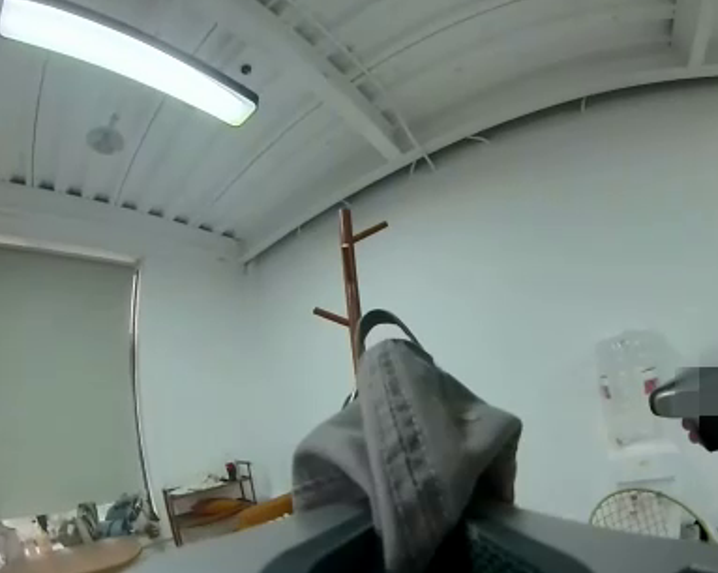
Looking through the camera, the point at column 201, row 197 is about 230 centimetres away.
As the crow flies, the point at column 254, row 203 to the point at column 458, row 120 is 173 centimetres.
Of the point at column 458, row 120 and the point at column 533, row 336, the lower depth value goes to the point at column 533, row 336.
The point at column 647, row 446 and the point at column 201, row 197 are 323 centimetres apart.
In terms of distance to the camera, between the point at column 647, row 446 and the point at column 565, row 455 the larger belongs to the point at column 565, row 455.
